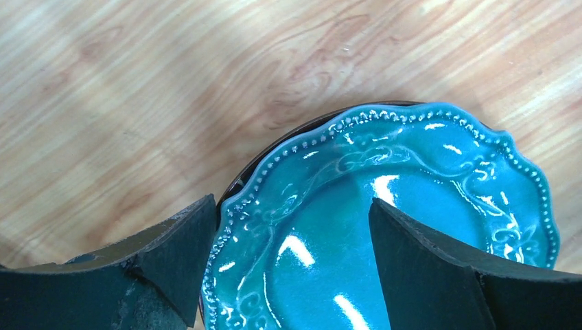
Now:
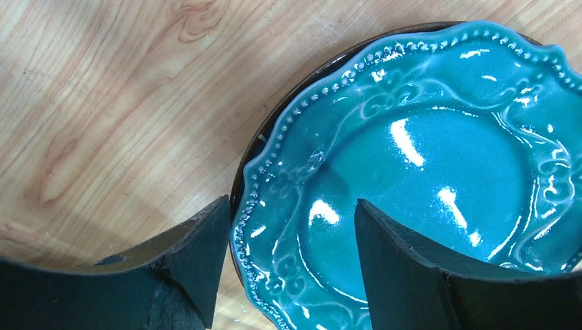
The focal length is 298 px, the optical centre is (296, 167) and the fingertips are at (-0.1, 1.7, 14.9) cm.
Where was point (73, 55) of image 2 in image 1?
[170, 125]
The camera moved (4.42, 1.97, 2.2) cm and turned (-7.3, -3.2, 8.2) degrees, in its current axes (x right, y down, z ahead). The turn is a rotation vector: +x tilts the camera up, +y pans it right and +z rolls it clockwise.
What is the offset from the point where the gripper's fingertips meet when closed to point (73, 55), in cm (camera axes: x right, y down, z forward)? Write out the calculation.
Same point in image 1: (170, 125)
Lens distortion: small
Corrected for the turn = (170, 125) rotated by (7.3, 3.2, -8.2) degrees = (179, 104)
Parallax in x = 179 − 73 = 106 px
Pixels from centre = 179 − 296 = -117 px
Depth = (focal length × move right − pixels from centre × move ahead) ÷ parallax = (298 × 4.42 − (-117) × 2.2) ÷ 106 = (1317.16 − (-257.4)) ÷ 106 = 1574.56 ÷ 106 = 14.9 cm
Right of the camera ≈ -11.4 cm
Down from the camera ≈ -5.7 cm
From the fingertips = (right, down, depth) − fingertips = (-11.4, -5.7, 14.9) − (-0.1, 1.7, 14.9) = (-11.3, -7.4, 0.0) cm
Between the fingers? no
